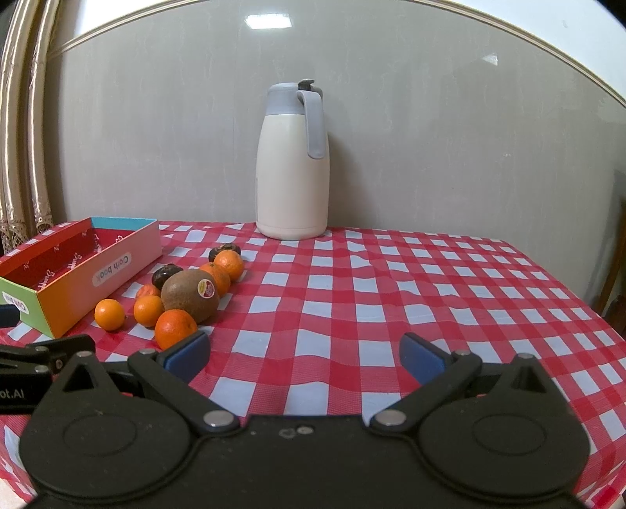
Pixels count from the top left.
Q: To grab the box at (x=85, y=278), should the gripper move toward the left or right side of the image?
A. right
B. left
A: B
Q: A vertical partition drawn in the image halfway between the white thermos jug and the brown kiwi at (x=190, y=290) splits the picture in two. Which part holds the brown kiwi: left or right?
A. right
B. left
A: B
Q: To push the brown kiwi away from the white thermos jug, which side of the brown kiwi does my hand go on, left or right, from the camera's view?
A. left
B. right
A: B
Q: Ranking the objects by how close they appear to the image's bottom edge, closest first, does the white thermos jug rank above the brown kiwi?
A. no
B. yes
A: A
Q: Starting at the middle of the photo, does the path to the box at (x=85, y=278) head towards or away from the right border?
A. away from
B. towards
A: A
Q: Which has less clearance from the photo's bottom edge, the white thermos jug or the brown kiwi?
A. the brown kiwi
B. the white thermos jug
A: A
